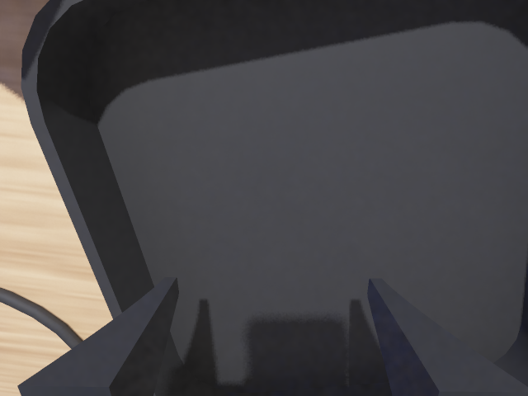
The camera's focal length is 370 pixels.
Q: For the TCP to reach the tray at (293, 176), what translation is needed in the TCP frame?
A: Right by 1 centimeter, up by 2 centimeters, forward by 4 centimeters.
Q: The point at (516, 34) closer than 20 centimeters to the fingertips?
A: Yes.
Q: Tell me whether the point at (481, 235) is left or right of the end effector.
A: Right.
